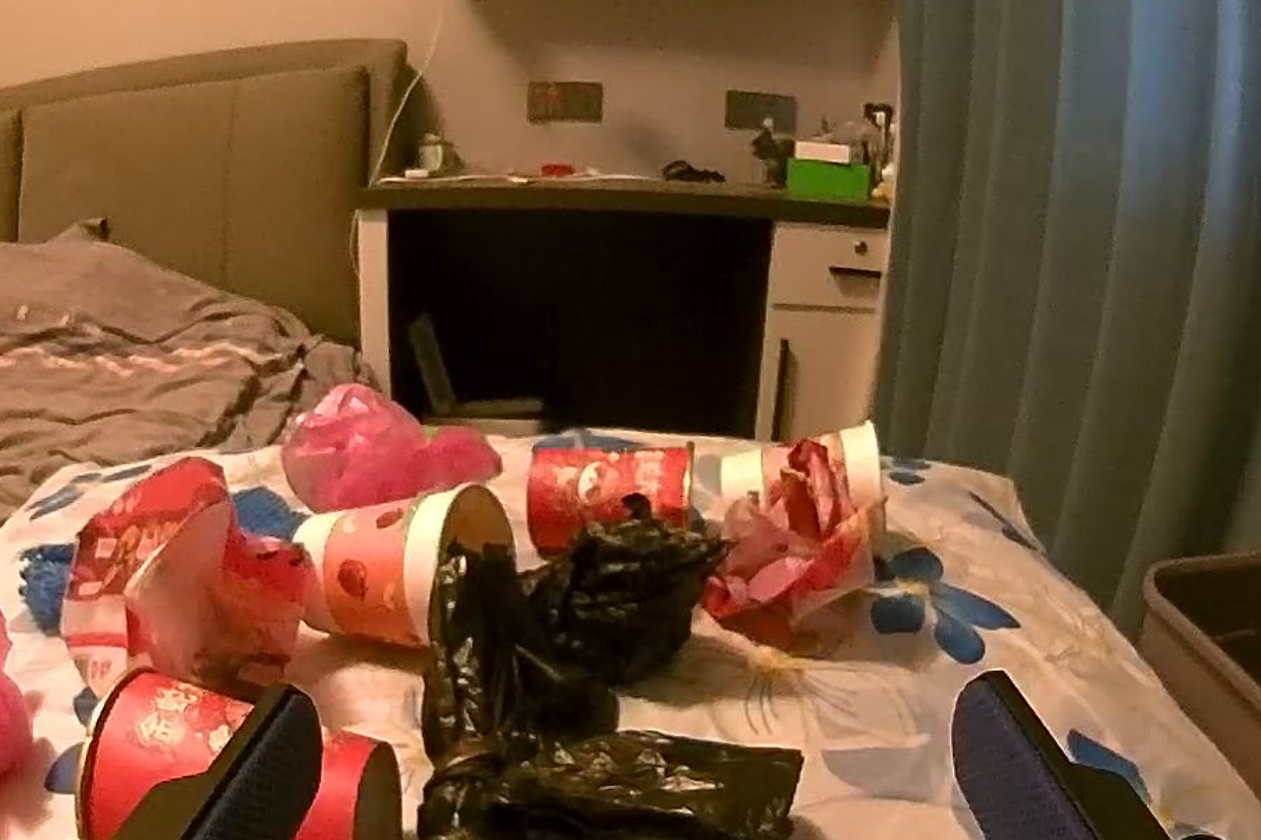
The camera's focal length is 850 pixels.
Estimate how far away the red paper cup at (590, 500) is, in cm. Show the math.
Actual size ≈ 8.1 cm
Edges: (526, 502), (689, 499)
Size in pixels = √((689 − 526)² + (502 − 499)²) = 163 px
Distance from the camera = focal length × actual size / size in pixels = 850 × 8.1 / 163 = 42.2 cm
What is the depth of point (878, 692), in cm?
32.6
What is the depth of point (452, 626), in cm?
27.1
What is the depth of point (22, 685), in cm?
29.0
